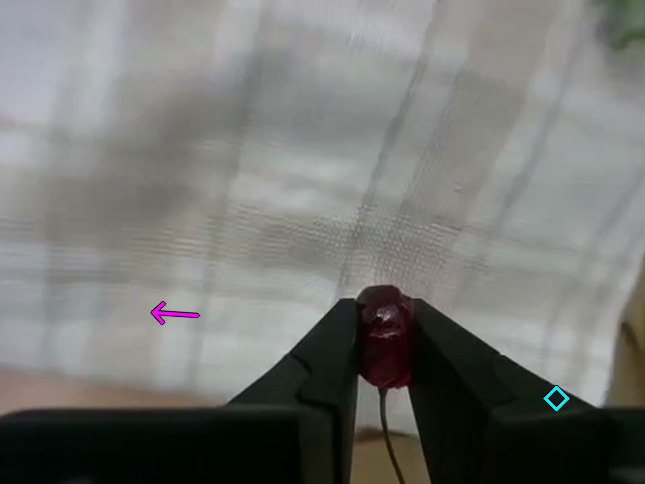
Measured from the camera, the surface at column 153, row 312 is 12.5 cm away.
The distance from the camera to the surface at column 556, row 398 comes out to 5.8 cm.
